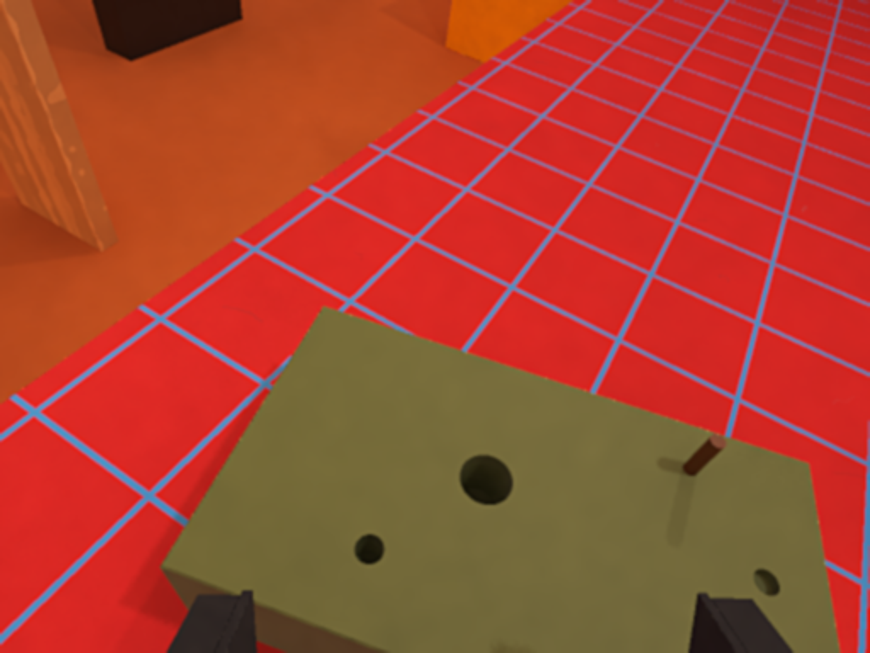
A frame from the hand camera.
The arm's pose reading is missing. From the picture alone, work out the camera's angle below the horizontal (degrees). 48 deg.
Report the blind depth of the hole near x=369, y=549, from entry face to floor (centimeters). 1.1 cm.
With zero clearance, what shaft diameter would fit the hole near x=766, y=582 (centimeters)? 0.6 cm.
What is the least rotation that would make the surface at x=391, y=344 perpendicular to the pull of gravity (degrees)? 0 deg.
